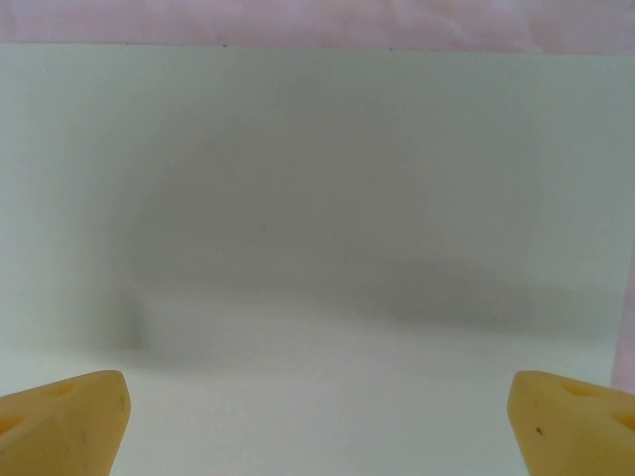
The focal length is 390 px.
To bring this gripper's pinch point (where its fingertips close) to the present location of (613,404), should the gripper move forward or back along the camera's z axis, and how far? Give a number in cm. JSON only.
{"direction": "back", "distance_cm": 2.2}

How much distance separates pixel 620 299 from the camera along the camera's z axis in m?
0.11

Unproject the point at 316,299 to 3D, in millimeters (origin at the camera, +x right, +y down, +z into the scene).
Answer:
(-1, 16, 106)

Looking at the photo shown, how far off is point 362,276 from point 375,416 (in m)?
0.04

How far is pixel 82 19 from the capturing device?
0.09 metres

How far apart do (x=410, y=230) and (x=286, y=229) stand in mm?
33

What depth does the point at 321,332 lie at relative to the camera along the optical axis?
0.355ft

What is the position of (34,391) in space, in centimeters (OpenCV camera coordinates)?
(-5.8, 3.0, 7.9)

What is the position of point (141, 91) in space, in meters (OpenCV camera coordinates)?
(-0.042, -0.036, 0.093)

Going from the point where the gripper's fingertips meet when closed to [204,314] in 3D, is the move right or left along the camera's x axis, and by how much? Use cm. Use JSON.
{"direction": "left", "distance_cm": 3.1}

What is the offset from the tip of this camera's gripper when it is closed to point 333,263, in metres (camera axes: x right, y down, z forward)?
(0.004, -0.030, 0.011)

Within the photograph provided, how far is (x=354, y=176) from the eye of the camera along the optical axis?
0.10 meters

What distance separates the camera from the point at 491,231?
10.5 centimetres

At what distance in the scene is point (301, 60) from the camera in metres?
0.09

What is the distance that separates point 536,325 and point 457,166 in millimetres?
52

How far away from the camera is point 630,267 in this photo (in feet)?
0.36

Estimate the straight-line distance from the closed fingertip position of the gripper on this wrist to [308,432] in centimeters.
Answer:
3.0

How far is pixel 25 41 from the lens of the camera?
0.292 ft

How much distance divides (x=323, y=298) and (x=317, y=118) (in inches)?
1.85

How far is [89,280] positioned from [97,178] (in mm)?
27

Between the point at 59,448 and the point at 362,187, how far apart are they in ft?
0.28

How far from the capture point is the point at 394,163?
99 millimetres
